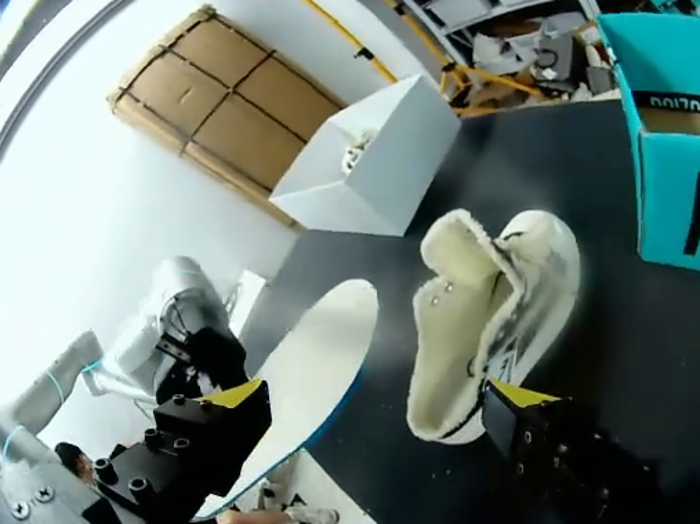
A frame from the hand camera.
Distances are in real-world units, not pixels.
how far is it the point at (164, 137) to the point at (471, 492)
164.5 cm
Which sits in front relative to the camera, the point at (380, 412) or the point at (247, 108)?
the point at (380, 412)
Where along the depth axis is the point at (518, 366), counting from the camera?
21.0 cm
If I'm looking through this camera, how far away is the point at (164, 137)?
114.2 cm
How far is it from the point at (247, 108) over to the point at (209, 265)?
85.3 cm
